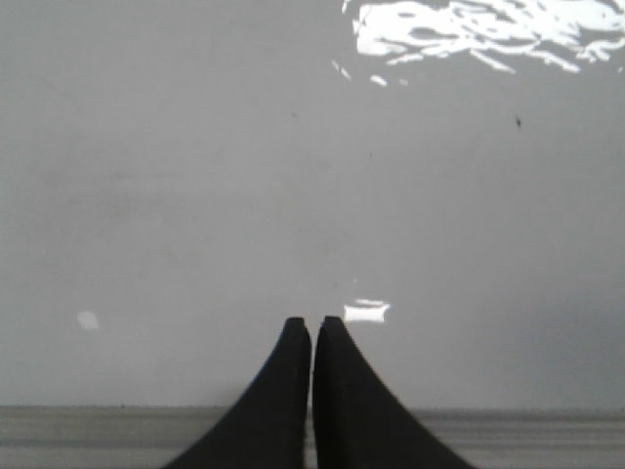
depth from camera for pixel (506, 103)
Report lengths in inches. 6.7 inches
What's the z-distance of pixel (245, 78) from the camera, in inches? 6.8 inches
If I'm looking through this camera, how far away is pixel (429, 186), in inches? 6.6 inches
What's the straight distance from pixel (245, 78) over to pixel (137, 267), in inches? 3.0 inches
